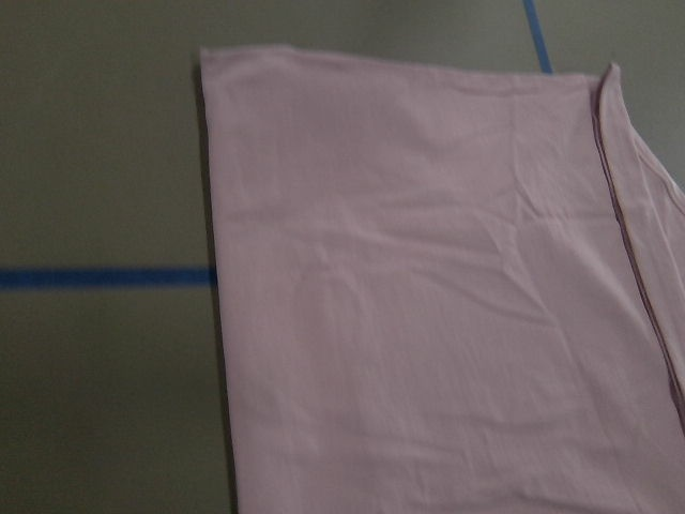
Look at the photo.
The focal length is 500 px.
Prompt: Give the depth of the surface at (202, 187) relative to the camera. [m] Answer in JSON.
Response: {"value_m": 0.262}

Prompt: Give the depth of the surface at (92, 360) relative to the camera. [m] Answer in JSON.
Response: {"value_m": 0.220}

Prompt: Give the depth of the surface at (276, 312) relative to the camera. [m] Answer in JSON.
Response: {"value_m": 0.248}

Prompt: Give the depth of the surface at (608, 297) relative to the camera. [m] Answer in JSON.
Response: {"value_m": 0.316}

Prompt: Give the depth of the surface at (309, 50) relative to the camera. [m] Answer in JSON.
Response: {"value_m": 0.313}

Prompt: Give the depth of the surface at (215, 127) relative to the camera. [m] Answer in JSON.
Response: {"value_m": 0.276}

